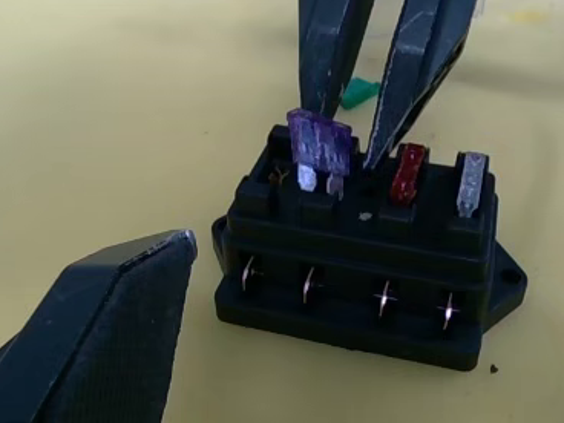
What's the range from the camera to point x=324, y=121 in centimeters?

13.7 cm

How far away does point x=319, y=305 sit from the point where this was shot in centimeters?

14.7 cm

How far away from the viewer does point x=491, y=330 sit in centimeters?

14.9 cm

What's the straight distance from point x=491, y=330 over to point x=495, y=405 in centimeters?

2.1 cm

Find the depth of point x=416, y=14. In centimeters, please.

13.9 cm

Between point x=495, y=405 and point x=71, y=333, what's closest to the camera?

Point x=71, y=333

